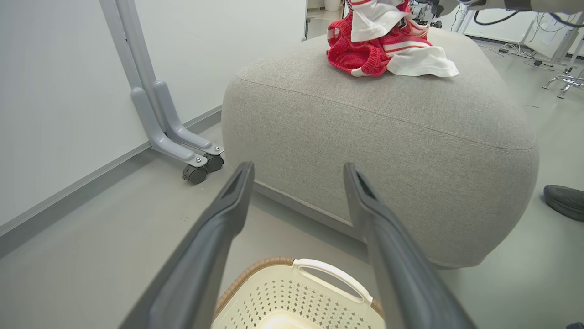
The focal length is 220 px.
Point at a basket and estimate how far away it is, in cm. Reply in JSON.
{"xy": [276, 297], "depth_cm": 36.5}
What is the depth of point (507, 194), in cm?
28.6
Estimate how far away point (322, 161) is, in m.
0.38
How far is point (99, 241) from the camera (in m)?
0.48
